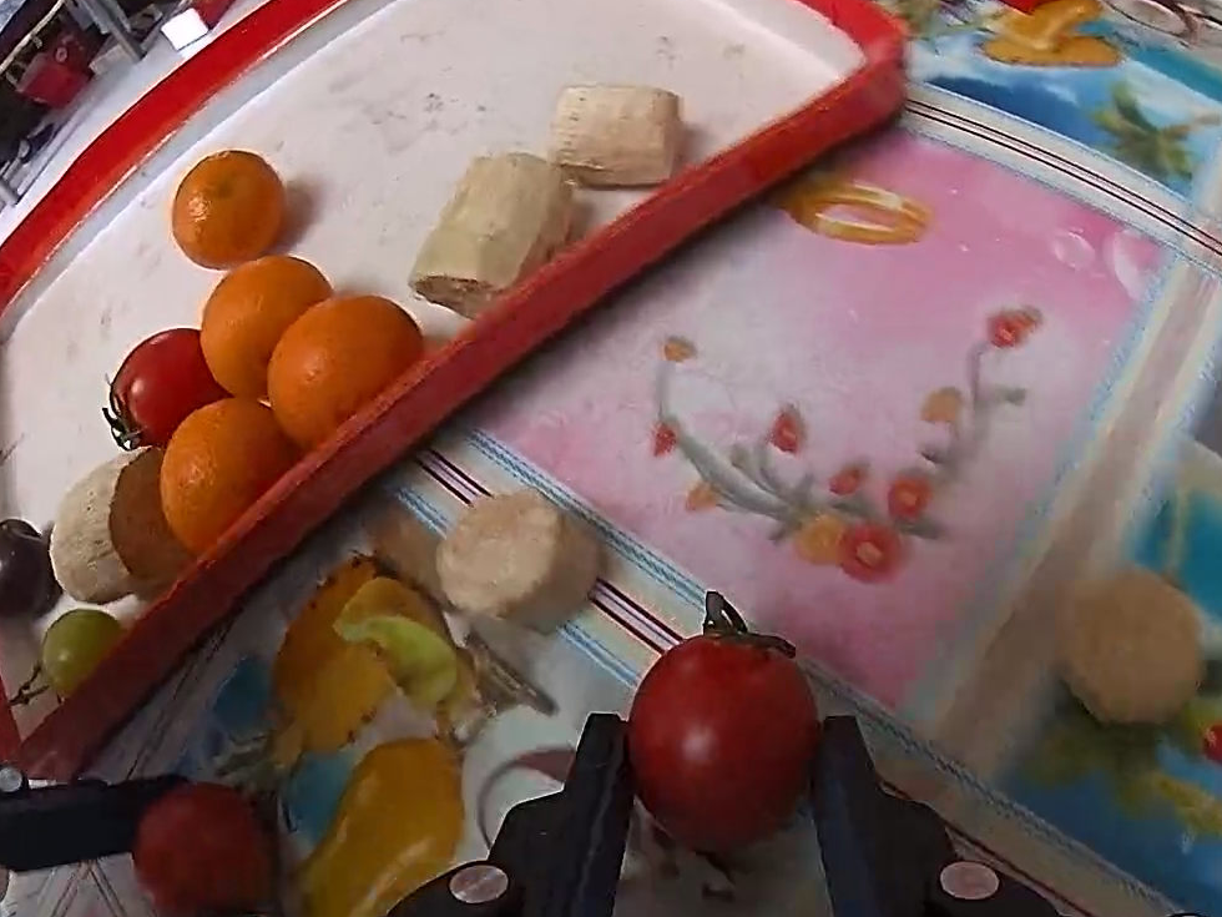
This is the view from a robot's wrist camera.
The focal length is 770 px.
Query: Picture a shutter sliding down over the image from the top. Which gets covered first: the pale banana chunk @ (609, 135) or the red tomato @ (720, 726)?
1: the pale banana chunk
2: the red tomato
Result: 1: the pale banana chunk
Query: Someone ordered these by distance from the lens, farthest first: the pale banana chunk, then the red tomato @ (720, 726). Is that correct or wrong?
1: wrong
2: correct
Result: 2: correct
